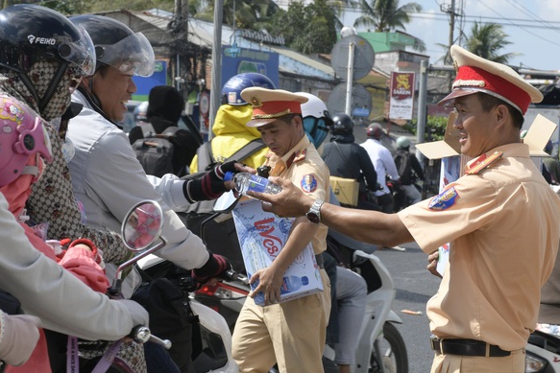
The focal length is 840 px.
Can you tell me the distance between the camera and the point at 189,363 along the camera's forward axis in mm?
3020

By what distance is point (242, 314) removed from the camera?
444cm

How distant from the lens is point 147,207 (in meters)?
2.41

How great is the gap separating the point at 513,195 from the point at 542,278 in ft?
1.34

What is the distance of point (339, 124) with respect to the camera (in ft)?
35.8

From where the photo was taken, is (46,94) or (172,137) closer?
(46,94)

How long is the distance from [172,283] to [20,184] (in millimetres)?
834

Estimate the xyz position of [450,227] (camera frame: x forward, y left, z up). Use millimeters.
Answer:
(3016, -611, -148)

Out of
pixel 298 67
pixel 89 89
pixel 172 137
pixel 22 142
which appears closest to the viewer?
pixel 22 142

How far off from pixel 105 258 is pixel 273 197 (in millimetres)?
809

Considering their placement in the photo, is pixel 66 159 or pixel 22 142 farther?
pixel 66 159

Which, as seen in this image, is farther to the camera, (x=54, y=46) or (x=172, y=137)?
(x=172, y=137)

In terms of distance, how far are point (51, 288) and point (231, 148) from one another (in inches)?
131

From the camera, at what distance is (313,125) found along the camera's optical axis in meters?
5.91

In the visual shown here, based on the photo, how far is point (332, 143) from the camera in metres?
10.9

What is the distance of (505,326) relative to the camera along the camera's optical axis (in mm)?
3064

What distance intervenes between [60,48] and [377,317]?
321 centimetres

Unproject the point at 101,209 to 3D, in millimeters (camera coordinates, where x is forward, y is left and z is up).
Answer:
(3192, 676, -87)

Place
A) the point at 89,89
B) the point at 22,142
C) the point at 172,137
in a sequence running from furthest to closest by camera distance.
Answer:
the point at 172,137 → the point at 89,89 → the point at 22,142

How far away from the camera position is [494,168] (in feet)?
10.1

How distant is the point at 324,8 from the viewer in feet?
178

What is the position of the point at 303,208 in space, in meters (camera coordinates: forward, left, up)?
(3.43, -0.09, -0.09)

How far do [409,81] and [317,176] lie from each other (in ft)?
84.5
